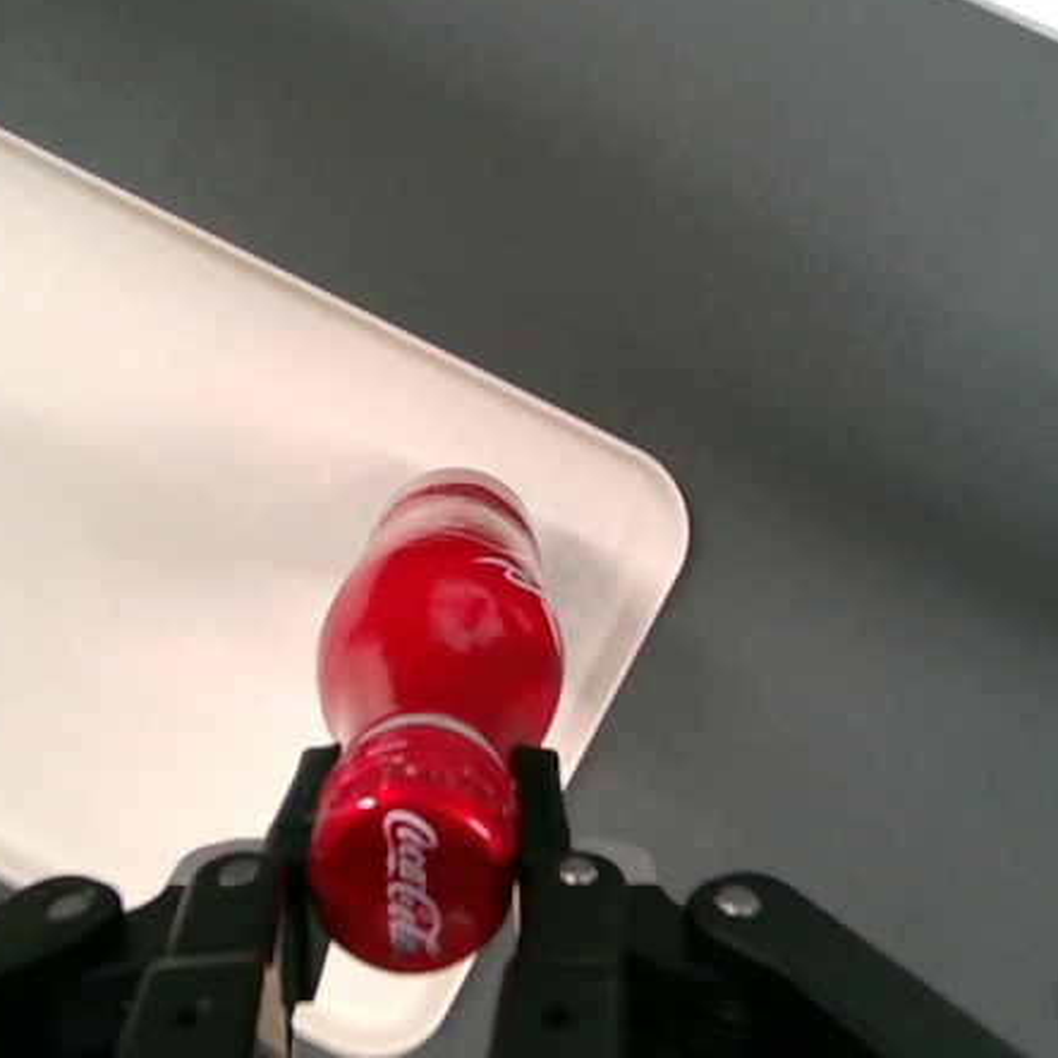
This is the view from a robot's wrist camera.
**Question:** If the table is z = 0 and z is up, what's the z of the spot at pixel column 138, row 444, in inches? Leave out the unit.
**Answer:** 0

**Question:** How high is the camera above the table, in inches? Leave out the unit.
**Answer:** 14

